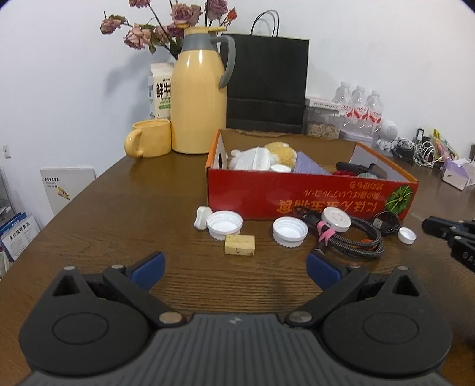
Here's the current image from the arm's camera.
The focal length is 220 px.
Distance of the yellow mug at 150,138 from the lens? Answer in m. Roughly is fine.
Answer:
0.47 metres
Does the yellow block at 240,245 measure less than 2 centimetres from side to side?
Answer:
no
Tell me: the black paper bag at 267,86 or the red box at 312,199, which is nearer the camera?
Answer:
the red box
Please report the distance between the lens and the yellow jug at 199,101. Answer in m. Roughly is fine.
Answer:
0.46 metres
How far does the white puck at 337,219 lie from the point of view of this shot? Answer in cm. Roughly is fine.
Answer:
25 centimetres
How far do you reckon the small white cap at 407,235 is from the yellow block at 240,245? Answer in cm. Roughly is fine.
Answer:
24 centimetres
